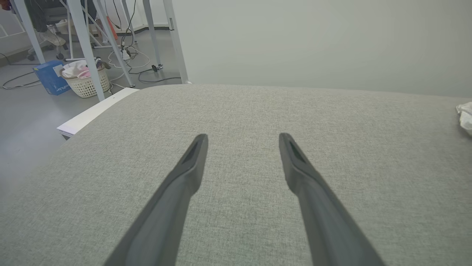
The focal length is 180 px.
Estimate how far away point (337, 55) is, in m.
0.511
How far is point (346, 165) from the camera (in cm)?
19.8
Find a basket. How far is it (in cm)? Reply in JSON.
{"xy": [82, 87], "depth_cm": 107.9}
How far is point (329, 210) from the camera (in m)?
0.060
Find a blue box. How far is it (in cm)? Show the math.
Location: (46, 70)
Edges: (46, 62), (58, 94)
Size in pixels = √((58 - 46)² + (94 - 62)²) = 34 px
Physical size ≈ 21.3 cm
Distance = focal length × physical size / size in pixels = 180 × 21.3 / 34 = 112.8 cm
